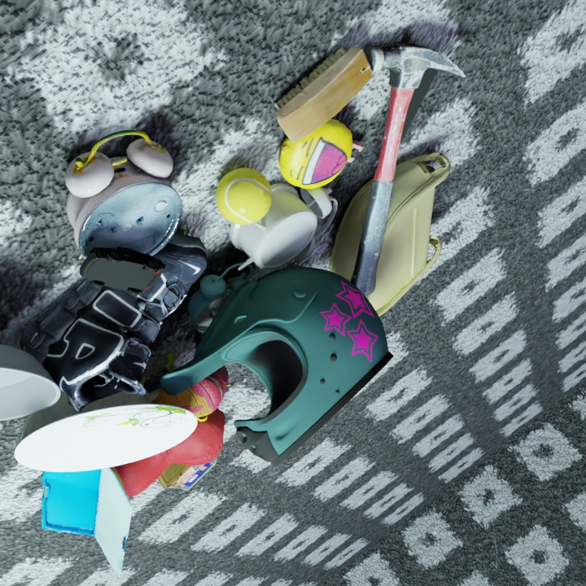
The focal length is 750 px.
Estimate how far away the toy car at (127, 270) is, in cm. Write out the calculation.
Edges: (84, 260), (156, 280)
True size across the view ≈ 7.7 cm
Size in pixels = √((156 − 84)² + (280 − 260)²) = 75 px
Distance = focal length × true size / size in pixels = 750 × 7.7 / 75 = 77.0 cm
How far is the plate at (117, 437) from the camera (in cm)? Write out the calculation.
Edges: (13, 456), (196, 419)
True size across the view ≈ 23.7 cm
Size in pixels = √((196 − 13)² + (456 − 419)²) = 187 px
Distance = focal length × true size / size in pixels = 750 × 23.7 / 187 = 95.1 cm
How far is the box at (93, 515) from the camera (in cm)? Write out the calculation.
Edges: (113, 471), (113, 571)
True size across the view ≈ 15.3 cm
Size in pixels = 571 − 471 = 100 px
Distance = focal length × true size / size in pixels = 750 × 15.3 / 100 = 114.8 cm
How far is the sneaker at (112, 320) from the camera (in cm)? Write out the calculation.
Edges: (196, 238), (62, 391)
True size across the view ≈ 23.4 cm
Size in pixels = √((196 − 62)² + (391 − 238)²) = 203 px
Distance = focal length × true size / size in pixels = 750 × 23.4 / 203 = 86.5 cm
